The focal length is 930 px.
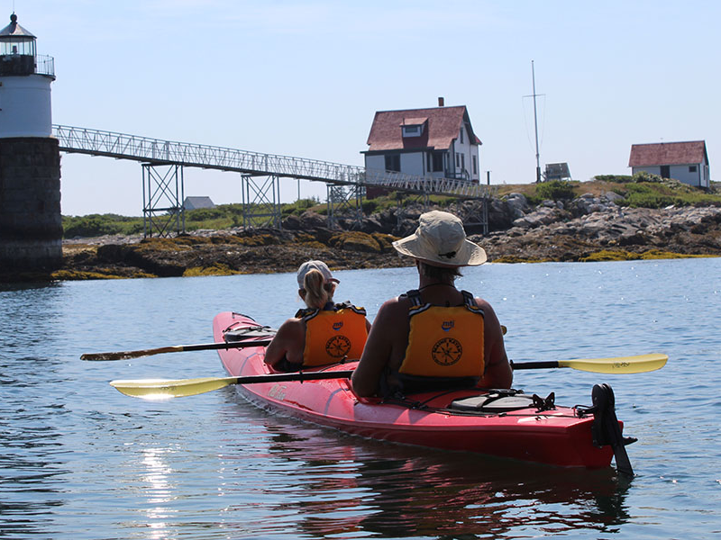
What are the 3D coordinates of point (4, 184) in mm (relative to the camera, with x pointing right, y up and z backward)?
(-15540, 3752, -40602)

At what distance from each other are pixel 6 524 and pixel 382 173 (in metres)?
53.1

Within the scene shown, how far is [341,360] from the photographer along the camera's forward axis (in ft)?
30.4

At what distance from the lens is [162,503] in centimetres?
662

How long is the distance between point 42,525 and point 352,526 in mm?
2061

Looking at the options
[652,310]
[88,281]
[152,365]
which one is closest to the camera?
[152,365]

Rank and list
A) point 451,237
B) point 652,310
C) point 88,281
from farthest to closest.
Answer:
point 88,281 > point 652,310 > point 451,237

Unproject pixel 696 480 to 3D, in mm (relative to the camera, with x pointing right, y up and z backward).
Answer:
(2419, -1516, -6758)

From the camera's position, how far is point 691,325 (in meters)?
17.5

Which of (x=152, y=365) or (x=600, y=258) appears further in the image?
(x=600, y=258)

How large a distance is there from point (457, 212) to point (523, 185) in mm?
13892

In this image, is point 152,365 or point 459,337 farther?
point 152,365

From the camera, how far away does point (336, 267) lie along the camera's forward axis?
149 feet

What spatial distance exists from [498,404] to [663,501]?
1.31m

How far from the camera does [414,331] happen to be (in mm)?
6828

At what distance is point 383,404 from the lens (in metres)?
7.68

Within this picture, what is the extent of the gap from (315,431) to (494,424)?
2.65 metres

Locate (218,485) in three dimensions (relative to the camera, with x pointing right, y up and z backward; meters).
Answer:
(-1.08, -1.64, -7.11)

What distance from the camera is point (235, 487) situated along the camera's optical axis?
7042 millimetres

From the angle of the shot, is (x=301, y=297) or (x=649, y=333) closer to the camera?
(x=301, y=297)

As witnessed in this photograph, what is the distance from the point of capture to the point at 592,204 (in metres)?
58.1

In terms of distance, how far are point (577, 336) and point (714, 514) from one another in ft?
34.4

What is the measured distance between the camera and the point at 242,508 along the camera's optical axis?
641 cm
